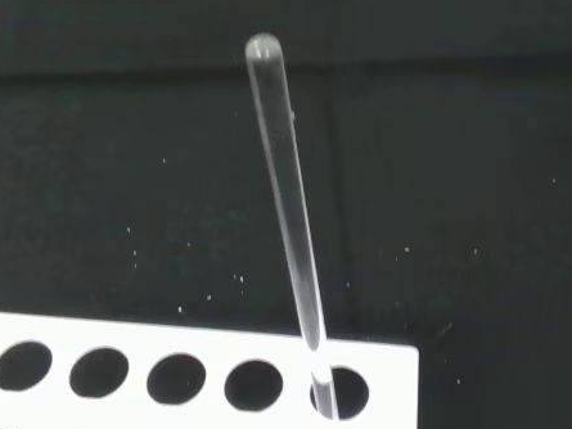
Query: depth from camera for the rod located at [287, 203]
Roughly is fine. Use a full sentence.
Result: From the viewpoint of this photo, the rod located at [287, 203] is 207 mm away.
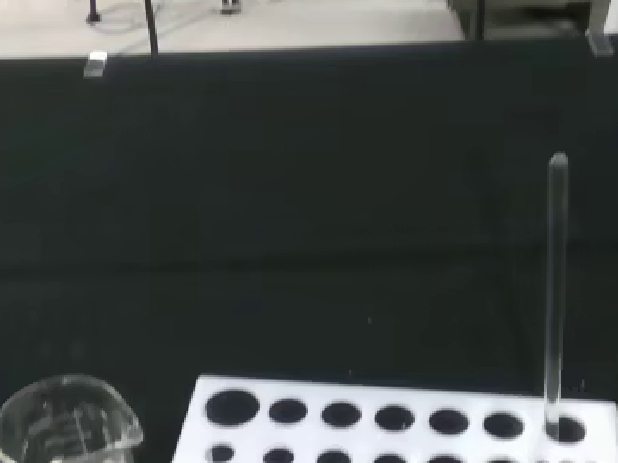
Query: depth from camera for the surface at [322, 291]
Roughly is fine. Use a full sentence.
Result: From the viewpoint of this photo, the surface at [322, 291] is 769 mm away.
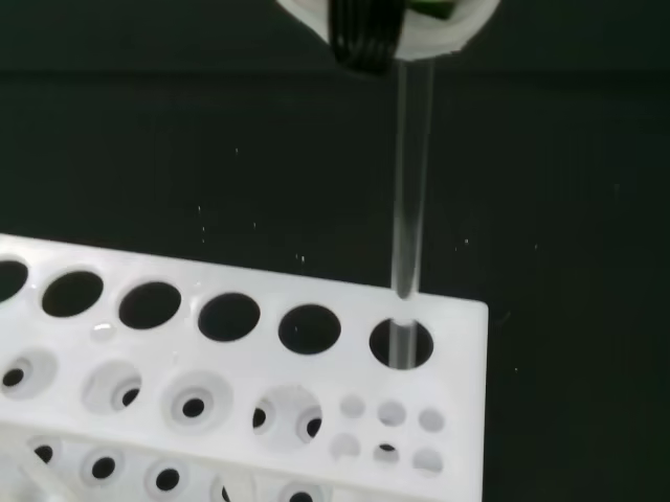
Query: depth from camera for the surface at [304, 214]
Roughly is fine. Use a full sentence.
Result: From the viewpoint of this photo, the surface at [304, 214] is 369 mm away.
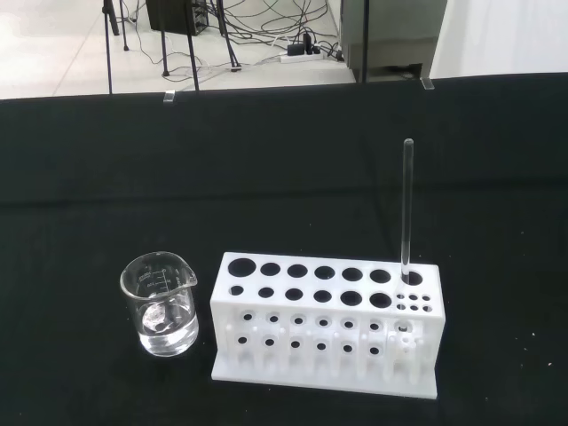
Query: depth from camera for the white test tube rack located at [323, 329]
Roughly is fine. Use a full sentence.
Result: From the viewpoint of this photo, the white test tube rack located at [323, 329] is 547 mm away.
